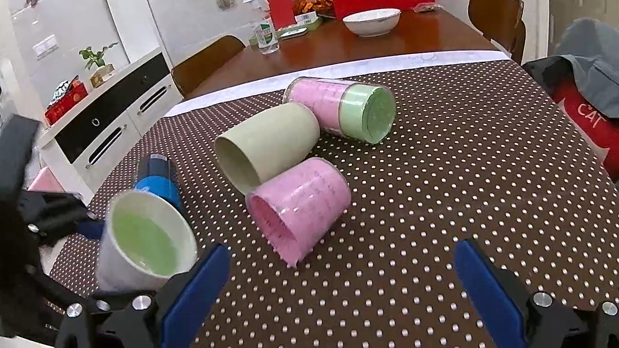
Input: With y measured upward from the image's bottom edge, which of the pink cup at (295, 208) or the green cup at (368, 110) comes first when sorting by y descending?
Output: the green cup
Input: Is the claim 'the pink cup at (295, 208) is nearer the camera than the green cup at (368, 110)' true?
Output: yes
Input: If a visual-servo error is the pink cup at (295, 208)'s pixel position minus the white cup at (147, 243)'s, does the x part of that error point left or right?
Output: right
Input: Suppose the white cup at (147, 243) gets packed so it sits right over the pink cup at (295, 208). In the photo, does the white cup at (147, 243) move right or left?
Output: right
